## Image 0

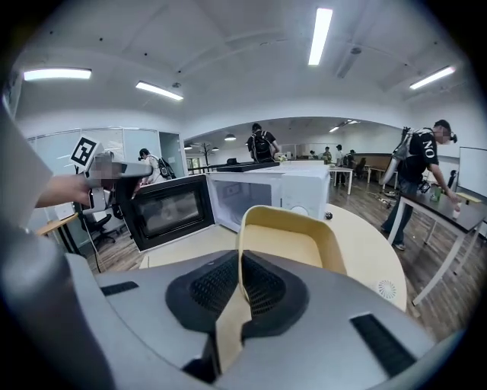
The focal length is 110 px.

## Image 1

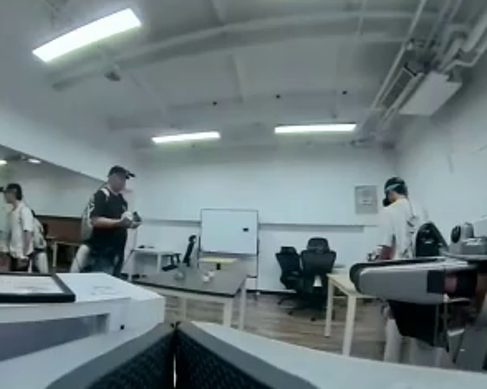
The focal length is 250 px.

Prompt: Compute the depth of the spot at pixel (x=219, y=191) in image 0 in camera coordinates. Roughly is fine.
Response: 0.5 m

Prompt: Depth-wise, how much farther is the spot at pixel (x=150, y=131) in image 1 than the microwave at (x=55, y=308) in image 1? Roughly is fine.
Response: 4.5 m

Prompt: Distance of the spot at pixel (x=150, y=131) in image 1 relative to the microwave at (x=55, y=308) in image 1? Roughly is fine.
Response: 5.0 m

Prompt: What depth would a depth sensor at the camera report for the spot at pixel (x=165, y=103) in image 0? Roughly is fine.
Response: 2.9 m

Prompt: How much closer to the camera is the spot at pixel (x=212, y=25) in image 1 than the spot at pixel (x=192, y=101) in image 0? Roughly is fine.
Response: 0.6 m

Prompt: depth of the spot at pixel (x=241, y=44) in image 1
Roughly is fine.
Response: 2.8 m

